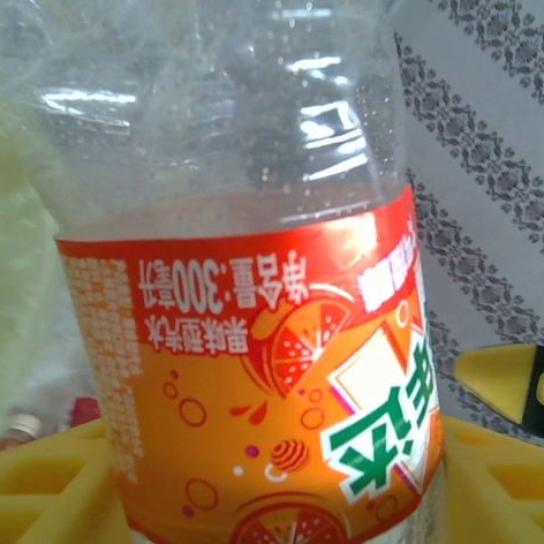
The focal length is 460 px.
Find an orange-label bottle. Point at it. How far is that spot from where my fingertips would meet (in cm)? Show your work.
Where the fingertips would meet: at (287, 436), depth ≈ 9.4 cm
Orange-label bottle: at (264, 374), depth ≈ 5.5 cm
Forward = object depth - fingertip depth = 5.5 - 9.4 = -3.9 cm
Right of the fingertips ≈ -0.3 cm
Down from the fingertips ≈ -2.2 cm
Distance = √(forward² + right² + down²) = √((-3.9)² + (-0.3)² + (-2.2)²) = 4.5 cm
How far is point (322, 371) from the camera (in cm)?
5.6
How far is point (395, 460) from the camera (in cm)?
6.3
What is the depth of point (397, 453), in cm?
6.3
